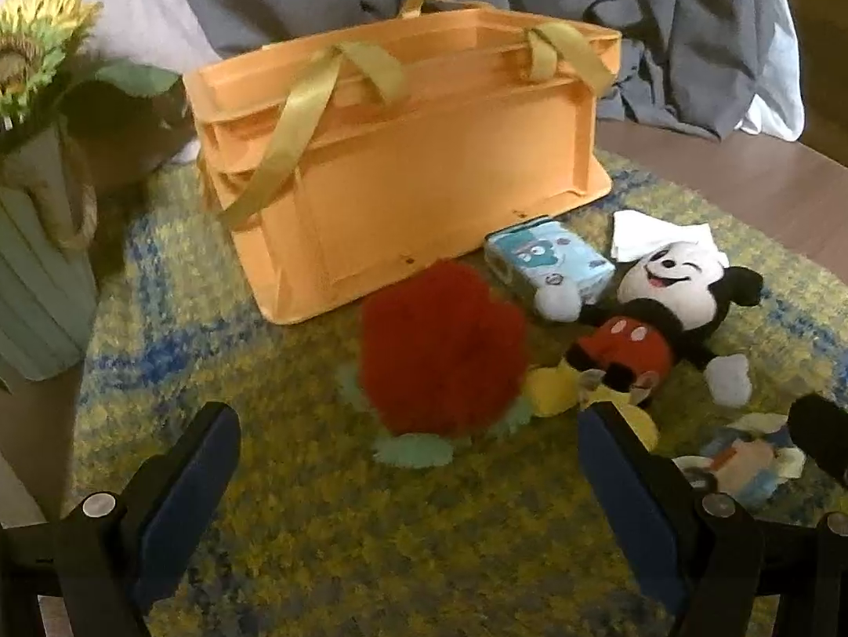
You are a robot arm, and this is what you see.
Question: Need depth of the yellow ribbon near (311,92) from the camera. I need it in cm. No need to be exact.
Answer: From the viewpoint of this photo, the yellow ribbon near (311,92) is 22 centimeters away.

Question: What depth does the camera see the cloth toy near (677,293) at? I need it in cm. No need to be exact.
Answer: Along the camera's viewing axis, the cloth toy near (677,293) is 22 centimeters out.

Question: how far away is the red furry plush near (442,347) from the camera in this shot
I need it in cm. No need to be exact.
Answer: The red furry plush near (442,347) sits 19 centimeters from the camera.

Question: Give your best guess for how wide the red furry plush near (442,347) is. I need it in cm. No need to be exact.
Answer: The estimated width of the red furry plush near (442,347) is 7 centimeters.

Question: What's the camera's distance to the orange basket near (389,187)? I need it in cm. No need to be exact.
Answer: The camera is separated from the orange basket near (389,187) by 28 centimeters.

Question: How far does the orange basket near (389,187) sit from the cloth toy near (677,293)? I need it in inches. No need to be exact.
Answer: Going straight from the cloth toy near (677,293) to the orange basket near (389,187) covers 7 inches.

